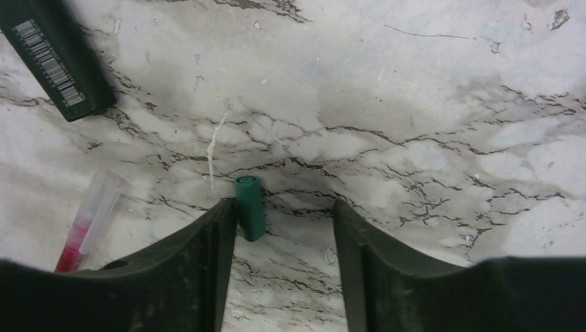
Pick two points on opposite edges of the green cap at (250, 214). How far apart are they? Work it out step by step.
True size ~ 3.5 cm
Endpoints: (248, 175), (252, 242)
Size in pixels = sqrt((252 - 248)**2 + (242 - 175)**2) = 67 px
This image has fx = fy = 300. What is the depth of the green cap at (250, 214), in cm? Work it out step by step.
Distance from the camera = focal length * true size / size in pixels = 300 * 3.5 / 67 = 15.7 cm
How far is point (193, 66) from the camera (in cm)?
12.9
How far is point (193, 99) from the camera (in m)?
0.135
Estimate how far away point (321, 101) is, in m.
0.134
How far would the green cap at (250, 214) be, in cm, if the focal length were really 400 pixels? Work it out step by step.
Distance from the camera = focal length * true size / size in pixels = 400 * 3.5 / 67 = 20.9 cm
